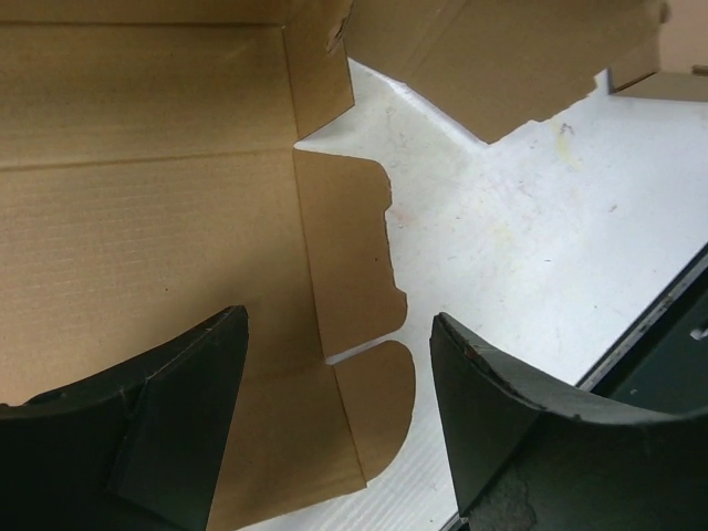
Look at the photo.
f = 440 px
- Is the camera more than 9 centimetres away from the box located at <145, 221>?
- Yes.
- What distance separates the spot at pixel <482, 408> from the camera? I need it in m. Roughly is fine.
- 0.09 metres.
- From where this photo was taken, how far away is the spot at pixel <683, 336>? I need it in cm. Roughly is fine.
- 24 centimetres.
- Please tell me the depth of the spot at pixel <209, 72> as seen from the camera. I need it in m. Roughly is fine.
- 0.17 metres.
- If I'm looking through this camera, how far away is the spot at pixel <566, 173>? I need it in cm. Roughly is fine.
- 22 centimetres.
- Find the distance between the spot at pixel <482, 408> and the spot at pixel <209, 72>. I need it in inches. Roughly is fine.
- 6 inches.
